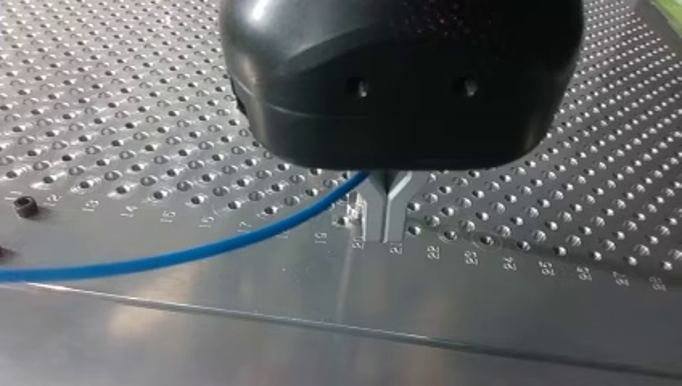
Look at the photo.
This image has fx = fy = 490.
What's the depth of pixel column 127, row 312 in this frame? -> 20.9 cm
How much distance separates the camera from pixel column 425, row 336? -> 21.7 cm
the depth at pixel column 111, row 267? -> 22.5 cm
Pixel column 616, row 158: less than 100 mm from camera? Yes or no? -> no
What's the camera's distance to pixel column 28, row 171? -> 26.7 cm
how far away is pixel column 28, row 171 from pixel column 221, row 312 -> 14.6 cm
